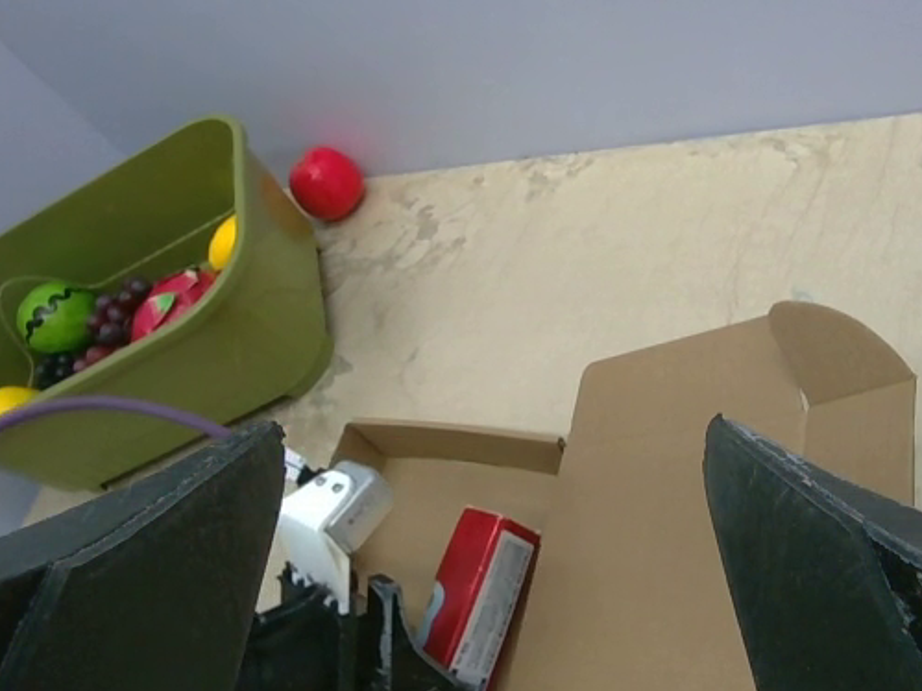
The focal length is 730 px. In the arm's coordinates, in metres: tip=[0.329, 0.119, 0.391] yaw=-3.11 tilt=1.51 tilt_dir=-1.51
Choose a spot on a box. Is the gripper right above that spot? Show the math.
Box: pixel (627, 682)
Going straight down, the gripper lands at: (708, 674)
Error right in the image ≈ -0.045 m
Error up in the image ≈ 0.004 m
Image right, in the arm's axes = (cos(yaw), sin(yaw)) = (cos(-3.11), sin(-3.11)) = (-1.000, -0.032)
Image up, in the arm's axes = (-sin(yaw), cos(yaw)) = (0.032, -1.000)
Move = error right · image right + error up · image up = -0.045 · (-1.000, -0.032) + 0.004 · (0.032, -1.000) = (0.045, -0.003) m
New position = tip + move = (0.329, 0.119) + (0.045, -0.003) = (0.374, 0.116) m
Distance to move = √(0.045² + (-0.003)²) = 0.045 m
Lined up (within 0.02 m)? 0.045 ≥ 0.02, so no
